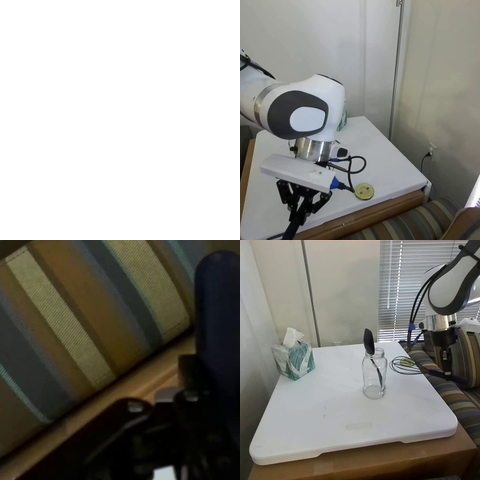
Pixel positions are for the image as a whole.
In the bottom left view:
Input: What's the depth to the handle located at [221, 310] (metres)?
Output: 0.160 m
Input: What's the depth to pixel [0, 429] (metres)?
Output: 0.284 m
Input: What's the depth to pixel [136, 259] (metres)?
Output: 0.268 m
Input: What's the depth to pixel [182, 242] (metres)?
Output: 0.267 m
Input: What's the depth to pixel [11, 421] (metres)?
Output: 0.283 m
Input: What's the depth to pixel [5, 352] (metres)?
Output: 0.273 m
